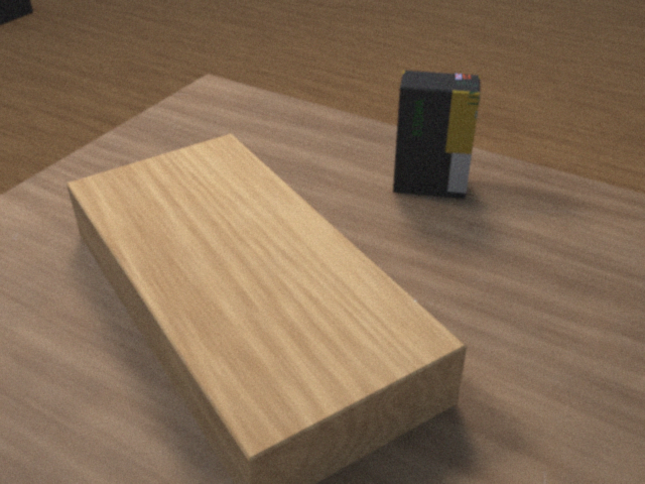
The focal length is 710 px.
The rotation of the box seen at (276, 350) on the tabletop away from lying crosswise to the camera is 57°.
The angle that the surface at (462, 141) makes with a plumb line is 0°.
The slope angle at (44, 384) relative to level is 0°.
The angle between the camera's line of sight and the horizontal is 38°.
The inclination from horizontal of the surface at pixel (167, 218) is 0°.
